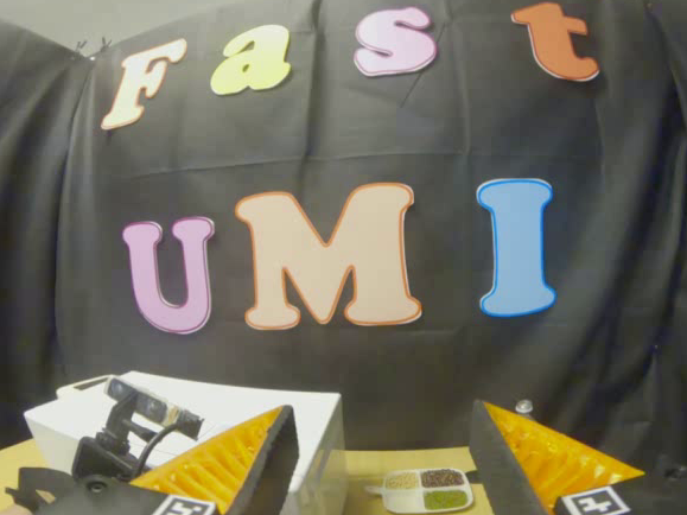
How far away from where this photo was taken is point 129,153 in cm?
85.2

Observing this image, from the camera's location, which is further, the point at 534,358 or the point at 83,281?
the point at 83,281

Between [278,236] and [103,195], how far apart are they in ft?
1.740

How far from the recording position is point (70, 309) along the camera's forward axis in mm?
875

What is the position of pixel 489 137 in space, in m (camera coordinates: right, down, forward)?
(0.300, -0.285, 0.714)

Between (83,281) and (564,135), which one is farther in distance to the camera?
(83,281)

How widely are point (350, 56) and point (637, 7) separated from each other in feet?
2.708

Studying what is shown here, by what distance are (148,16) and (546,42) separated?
4.309ft

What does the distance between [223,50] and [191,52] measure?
10.4 cm

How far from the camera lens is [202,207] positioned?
2.708 feet

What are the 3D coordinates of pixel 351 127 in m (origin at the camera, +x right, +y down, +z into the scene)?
(0.014, -0.313, 0.769)

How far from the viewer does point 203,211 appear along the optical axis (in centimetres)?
82.5

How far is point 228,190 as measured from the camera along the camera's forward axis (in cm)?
81.5

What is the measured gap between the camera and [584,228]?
0.683 m

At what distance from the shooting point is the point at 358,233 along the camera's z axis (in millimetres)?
763

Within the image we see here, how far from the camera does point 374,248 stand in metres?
0.758

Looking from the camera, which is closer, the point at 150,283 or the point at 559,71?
the point at 559,71

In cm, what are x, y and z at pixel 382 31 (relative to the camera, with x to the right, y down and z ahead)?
(8.0, -61.2, 75.9)

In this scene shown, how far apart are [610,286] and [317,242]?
62.9 cm

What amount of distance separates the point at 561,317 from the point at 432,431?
1.299 feet

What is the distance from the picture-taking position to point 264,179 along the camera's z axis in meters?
0.802
